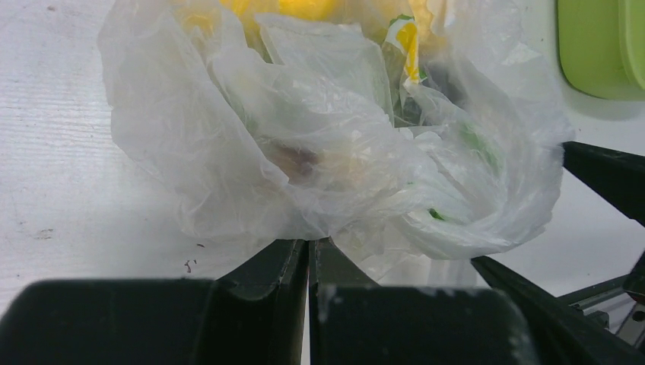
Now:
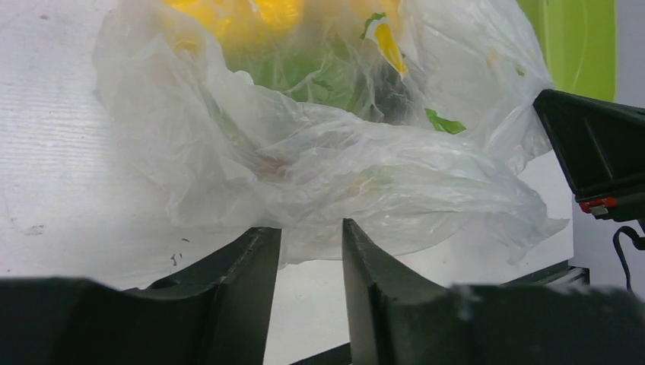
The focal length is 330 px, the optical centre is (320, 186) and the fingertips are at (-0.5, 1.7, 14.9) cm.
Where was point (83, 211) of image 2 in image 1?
[93, 214]
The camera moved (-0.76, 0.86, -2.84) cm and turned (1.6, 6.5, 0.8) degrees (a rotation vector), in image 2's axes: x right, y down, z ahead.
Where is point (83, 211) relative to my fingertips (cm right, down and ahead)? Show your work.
Match in image 1: (93, 214)
Lens distortion: small
Corrected for the turn = (93, 214) rotated by (-1.6, -6.5, -0.8) degrees = (33, 230)
Disparity in x = 33 − 83 = -50 px
Pixels from centre = 33 − 320 = -287 px
Depth = (focal length × move right − pixels from centre × move ahead) / disparity = (330 × (-0.76) − (-287) × (-2.84)) / (-50) = (-250.8 − 815.08) / (-50) = -1065.88 / (-50) = 21.3 cm
Right of the camera ≈ -15.5 cm
Down from the camera ≈ 1.6 cm
From the fingertips = (right, down, depth) − fingertips = (-15.5, 1.6, 21.3) − (-0.5, 1.7, 14.9) = (-15.0, -0.1, 6.4) cm
Between the fingers? no
